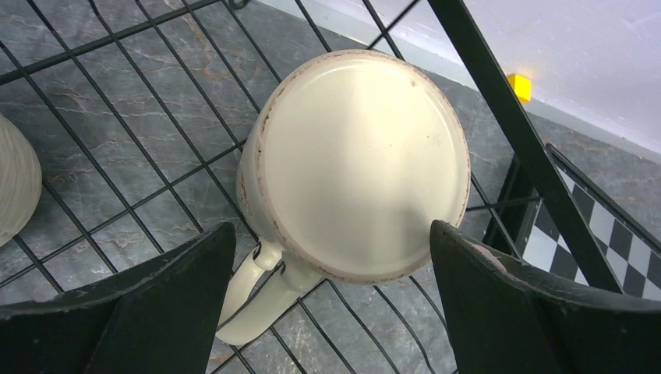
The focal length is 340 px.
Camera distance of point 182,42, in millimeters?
249 millimeters

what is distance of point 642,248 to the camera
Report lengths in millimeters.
375 millimeters

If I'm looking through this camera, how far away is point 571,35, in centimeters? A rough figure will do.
31 centimeters

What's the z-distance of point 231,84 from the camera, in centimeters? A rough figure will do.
26 centimeters

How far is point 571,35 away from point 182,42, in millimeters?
340 millimeters

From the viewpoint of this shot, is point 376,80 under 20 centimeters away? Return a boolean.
true

